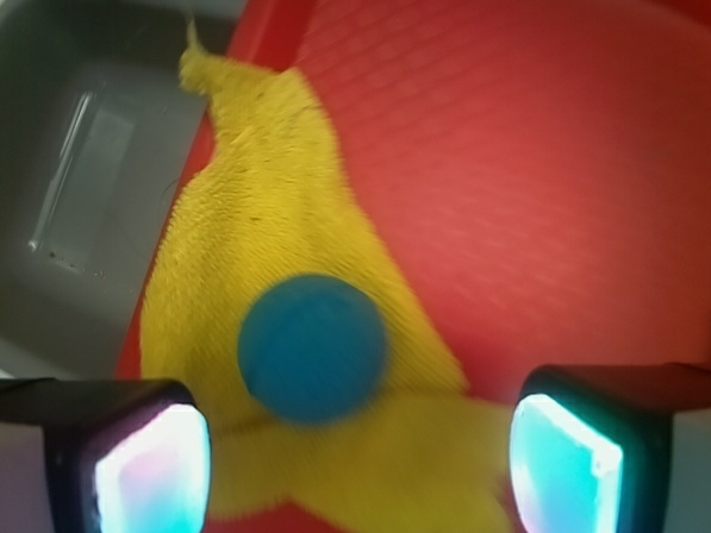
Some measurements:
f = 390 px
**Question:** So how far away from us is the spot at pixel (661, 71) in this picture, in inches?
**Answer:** Around 5.6 inches

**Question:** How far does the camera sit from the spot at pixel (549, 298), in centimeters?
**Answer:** Around 14.0 centimeters

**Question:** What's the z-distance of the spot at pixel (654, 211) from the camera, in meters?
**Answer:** Around 0.138 meters

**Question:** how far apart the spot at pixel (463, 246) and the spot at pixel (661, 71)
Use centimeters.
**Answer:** Around 10.4 centimeters

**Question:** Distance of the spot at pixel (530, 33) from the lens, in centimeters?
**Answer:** Around 14.8 centimeters

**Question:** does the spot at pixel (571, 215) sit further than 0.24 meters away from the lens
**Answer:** Nope

